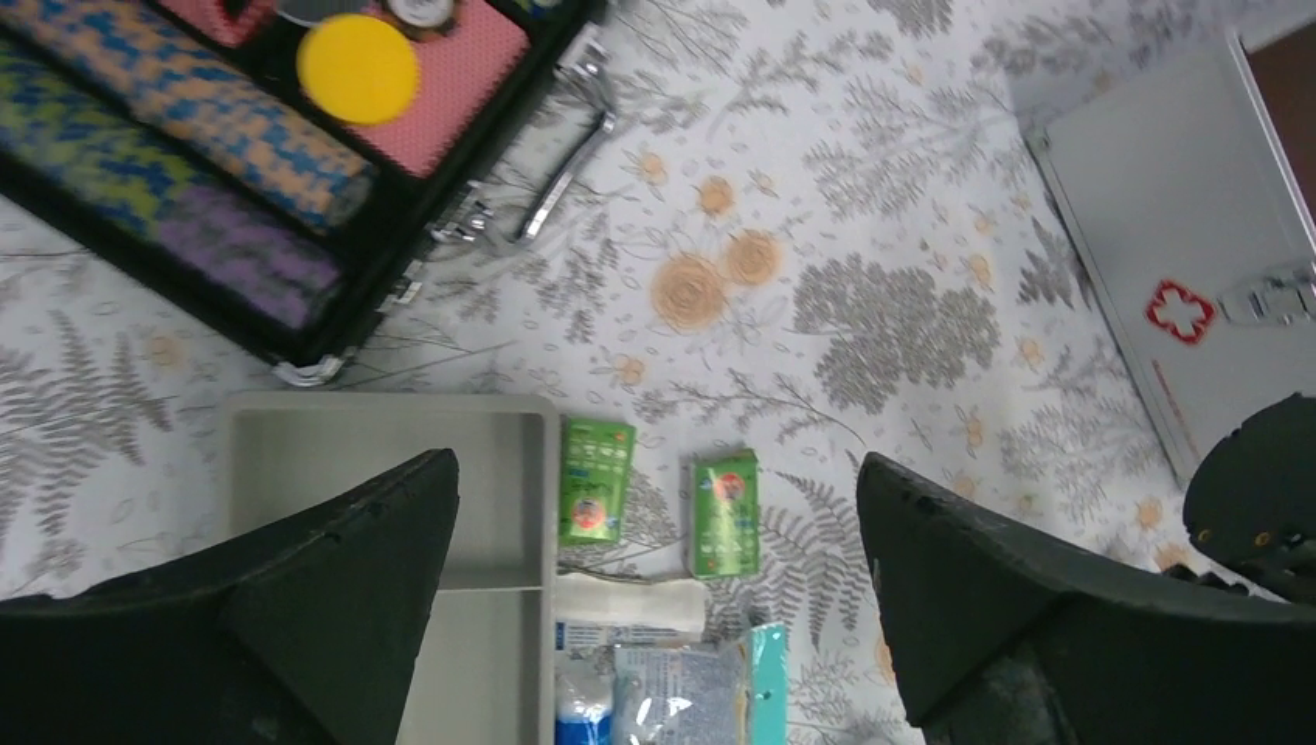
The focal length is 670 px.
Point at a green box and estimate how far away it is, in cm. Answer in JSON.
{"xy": [596, 441], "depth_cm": 32.6}
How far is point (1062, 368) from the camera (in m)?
0.404
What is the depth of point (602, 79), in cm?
32.7
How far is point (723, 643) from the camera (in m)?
0.354
